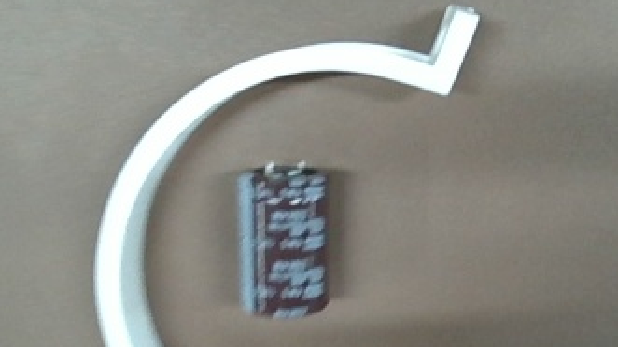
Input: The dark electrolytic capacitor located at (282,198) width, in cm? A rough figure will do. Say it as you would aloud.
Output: Three centimetres
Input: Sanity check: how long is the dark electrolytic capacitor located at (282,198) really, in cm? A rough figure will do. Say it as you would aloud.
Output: Five centimetres
